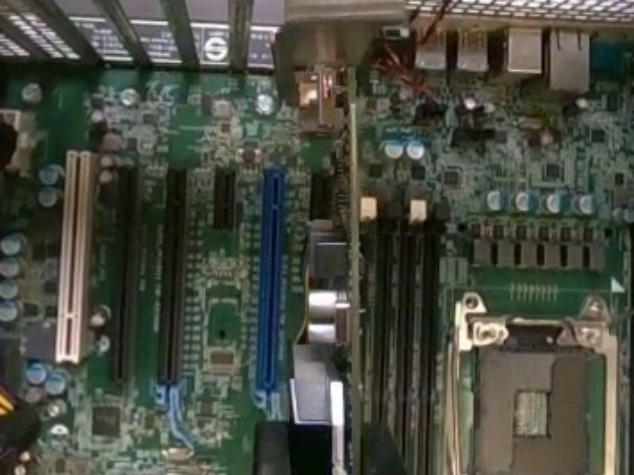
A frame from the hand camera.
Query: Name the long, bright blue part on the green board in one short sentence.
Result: It is an expansion slot on the motherboard.
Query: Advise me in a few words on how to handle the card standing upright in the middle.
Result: Hold it by its edges and pull straight out.
Query: i need the depth for the empty CPU socket at column 536, row 404
Result: 318 mm
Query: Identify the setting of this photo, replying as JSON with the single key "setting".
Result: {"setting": "inside of an open computer case"}
